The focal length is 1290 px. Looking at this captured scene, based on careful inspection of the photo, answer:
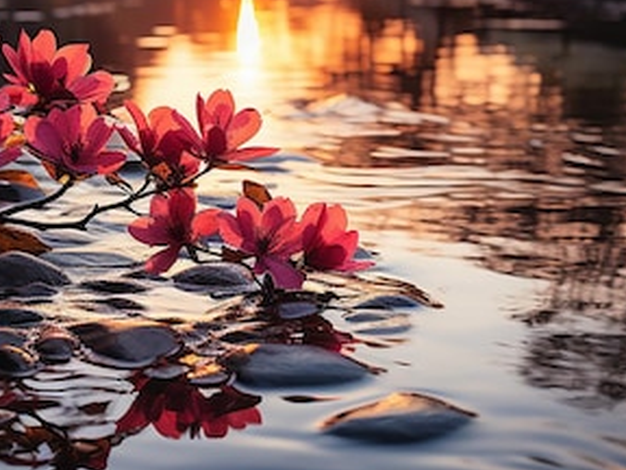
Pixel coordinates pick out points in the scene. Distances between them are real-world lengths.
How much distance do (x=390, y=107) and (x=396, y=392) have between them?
539cm

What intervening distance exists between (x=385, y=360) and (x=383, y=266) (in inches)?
35.8

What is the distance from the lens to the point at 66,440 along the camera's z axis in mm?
2293

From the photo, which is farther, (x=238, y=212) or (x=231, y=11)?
(x=231, y=11)

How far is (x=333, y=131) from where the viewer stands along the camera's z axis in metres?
6.70

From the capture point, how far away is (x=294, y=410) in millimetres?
2489

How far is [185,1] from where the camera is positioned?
78.9ft

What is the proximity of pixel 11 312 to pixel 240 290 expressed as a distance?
65 centimetres

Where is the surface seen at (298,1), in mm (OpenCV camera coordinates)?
(-267, -4488, 24698)

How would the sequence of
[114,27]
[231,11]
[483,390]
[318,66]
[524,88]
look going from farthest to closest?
1. [231,11]
2. [114,27]
3. [318,66]
4. [524,88]
5. [483,390]

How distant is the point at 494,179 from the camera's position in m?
5.25

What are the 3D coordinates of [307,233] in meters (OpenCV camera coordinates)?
(-0.01, 0.00, 2.85)

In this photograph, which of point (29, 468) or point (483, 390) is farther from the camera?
point (483, 390)

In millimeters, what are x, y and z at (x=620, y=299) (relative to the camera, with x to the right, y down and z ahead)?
(776, 161, 3378)

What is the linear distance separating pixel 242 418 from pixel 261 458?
203 millimetres

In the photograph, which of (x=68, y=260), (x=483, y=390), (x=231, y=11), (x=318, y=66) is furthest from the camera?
(x=231, y=11)

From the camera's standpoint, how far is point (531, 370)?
2.76 metres

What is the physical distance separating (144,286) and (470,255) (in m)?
1.02

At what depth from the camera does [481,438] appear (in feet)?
7.73

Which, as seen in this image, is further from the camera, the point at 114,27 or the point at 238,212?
the point at 114,27

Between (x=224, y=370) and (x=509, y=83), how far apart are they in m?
6.95

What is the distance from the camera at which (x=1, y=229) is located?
108 inches

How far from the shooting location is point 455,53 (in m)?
12.1
